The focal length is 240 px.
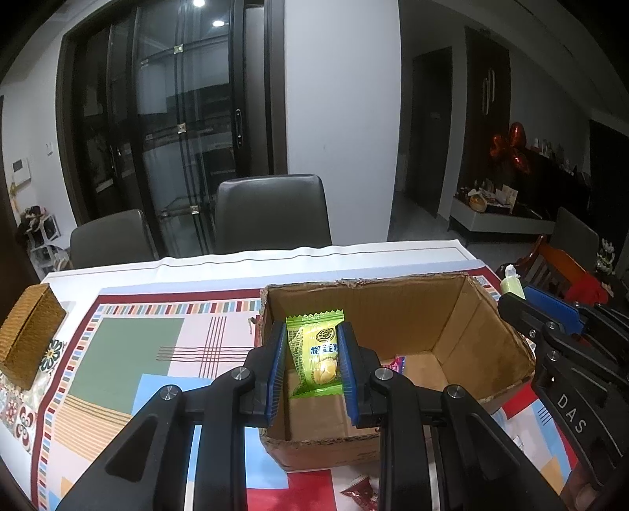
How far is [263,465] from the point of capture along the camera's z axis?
196 mm

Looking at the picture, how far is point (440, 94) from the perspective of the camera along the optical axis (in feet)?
6.335

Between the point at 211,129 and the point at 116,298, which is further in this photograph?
the point at 211,129

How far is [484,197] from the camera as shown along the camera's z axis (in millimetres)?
1777

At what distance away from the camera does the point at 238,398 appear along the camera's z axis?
6.6cm

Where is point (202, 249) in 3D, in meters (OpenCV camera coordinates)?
(-0.725, -0.119, 1.496)

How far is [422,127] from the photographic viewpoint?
251.6 cm

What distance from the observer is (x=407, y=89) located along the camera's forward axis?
247.6 centimetres

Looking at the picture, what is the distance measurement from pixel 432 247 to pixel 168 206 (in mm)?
1449

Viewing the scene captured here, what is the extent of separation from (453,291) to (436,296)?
2.4cm

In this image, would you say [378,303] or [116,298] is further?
[116,298]

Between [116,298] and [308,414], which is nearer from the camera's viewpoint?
[308,414]

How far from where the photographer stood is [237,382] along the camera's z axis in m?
0.069

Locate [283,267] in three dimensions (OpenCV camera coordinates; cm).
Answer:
(-6.0, 0.1, 51.2)

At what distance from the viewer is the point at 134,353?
308 mm

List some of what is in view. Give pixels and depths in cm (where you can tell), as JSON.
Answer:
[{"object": "pink wrapped snack", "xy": [396, 363]}, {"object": "open cardboard box", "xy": [483, 334], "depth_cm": 20.8}, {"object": "woven wicker box", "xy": [27, 334]}, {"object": "red snack packet", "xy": [359, 493]}]

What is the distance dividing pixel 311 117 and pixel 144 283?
1.006 meters

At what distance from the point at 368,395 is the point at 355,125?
1244mm
